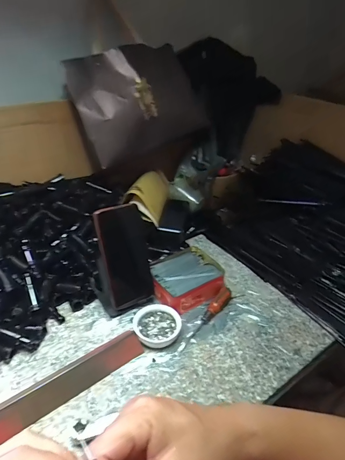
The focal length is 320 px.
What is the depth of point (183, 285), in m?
0.566
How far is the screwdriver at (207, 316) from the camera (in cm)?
52.5
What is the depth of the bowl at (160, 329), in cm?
50.9
